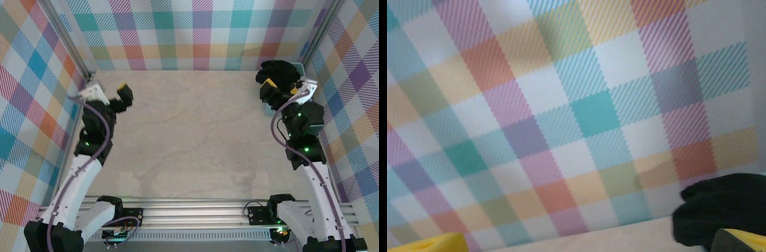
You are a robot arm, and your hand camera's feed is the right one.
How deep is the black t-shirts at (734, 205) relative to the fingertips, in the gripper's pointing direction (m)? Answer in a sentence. Along the tool axis, the black t-shirts at (734, 205) sits beyond the tool tip by 0.289 m.
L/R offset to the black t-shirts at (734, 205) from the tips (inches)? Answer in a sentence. Lining my fingers up with the black t-shirts at (734, 205) takes a sideways move of 10.5 in to the right.
